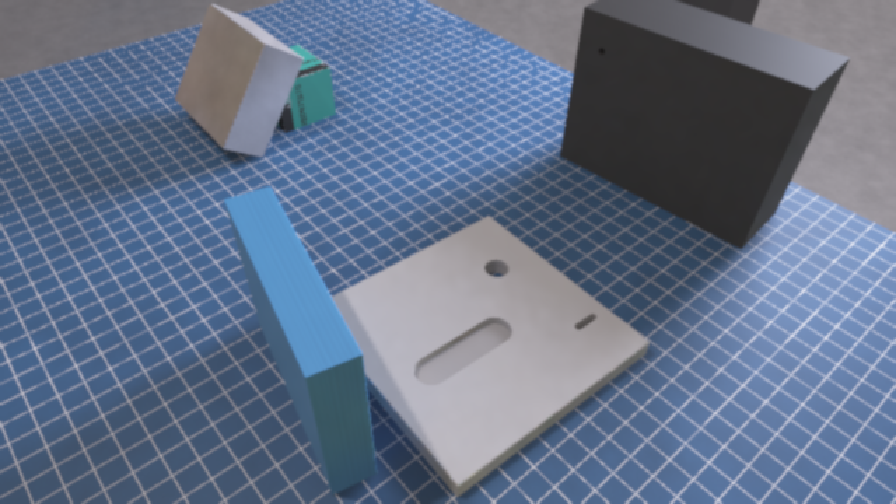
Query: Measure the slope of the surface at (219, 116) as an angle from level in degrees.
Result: 55
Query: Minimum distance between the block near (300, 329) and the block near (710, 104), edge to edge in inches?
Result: 9
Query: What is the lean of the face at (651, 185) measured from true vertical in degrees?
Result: 0
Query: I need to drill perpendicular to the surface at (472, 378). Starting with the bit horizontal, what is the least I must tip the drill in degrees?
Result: 90
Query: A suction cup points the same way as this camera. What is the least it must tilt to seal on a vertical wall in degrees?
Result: 43
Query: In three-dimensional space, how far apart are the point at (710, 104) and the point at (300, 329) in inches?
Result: 11
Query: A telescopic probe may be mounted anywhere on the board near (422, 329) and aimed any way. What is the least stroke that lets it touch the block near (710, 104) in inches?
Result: 4
